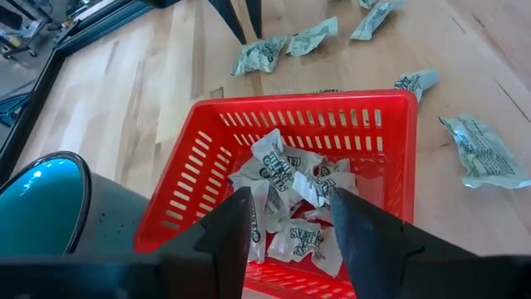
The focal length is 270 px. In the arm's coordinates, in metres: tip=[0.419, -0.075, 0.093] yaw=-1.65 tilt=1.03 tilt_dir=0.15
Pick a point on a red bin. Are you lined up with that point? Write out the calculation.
Red bin: at (390, 105)
Spot straight below the gripper: (327, 248)
Offset right in the picture ≈ 0.052 m
Offset up in the picture ≈ 0.058 m
Picture right, in the arm's axes = (cos(yaw), sin(yaw)) = (cos(-1.65), sin(-1.65)) = (-0.079, -0.997)
Picture up, in the arm's axes = (-sin(yaw), cos(yaw)) = (0.997, -0.079)
Move = offset right × picture right + offset up × picture up = 0.052 × (-0.079, -0.997) + 0.058 × (0.997, -0.079) = (0.054, -0.056) m
Goal = tip + move = (0.419, -0.075) + (0.054, -0.056) = (0.473, -0.131) m
Distance to move = √(0.054² + (-0.056)²) = 0.078 m
Lined up (within 0.02 m)? 0.078 ≥ 0.02, so no
